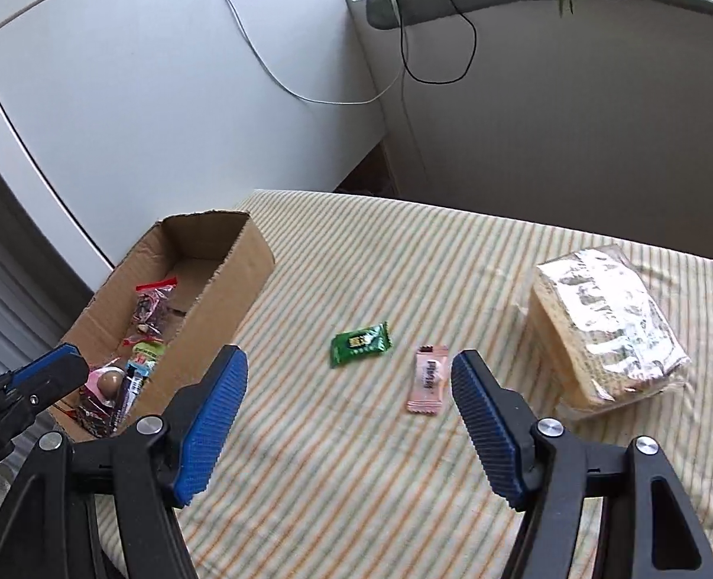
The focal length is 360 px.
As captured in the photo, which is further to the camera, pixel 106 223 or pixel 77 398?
pixel 106 223

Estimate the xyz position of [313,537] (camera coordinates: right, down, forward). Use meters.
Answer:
(-0.025, 0.153, 0.185)

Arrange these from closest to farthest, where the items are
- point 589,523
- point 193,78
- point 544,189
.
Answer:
point 589,523
point 193,78
point 544,189

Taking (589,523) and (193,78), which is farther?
(193,78)

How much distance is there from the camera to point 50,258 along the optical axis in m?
0.39

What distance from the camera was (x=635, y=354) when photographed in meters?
0.16

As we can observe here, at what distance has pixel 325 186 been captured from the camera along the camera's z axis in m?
0.66

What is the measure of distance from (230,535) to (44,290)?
449mm

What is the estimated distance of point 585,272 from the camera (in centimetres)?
20.5

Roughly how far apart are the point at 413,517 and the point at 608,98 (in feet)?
2.09

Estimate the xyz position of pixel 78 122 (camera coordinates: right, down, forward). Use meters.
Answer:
(-0.308, -0.179, 0.284)

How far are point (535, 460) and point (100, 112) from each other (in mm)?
468

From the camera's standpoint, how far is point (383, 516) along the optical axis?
0.608 ft

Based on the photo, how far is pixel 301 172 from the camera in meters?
0.60

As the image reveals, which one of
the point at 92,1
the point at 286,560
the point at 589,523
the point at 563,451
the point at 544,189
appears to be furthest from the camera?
the point at 544,189

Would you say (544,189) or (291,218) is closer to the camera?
(291,218)

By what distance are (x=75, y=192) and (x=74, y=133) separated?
0.07 m

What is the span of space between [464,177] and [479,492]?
26.71 inches

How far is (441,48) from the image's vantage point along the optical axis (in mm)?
542

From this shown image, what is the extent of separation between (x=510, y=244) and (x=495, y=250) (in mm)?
15

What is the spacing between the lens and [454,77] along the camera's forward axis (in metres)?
0.57

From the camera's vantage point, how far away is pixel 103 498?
8.88 inches

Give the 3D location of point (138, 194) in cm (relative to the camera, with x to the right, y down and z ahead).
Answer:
(-26.7, -11.3, 37.8)
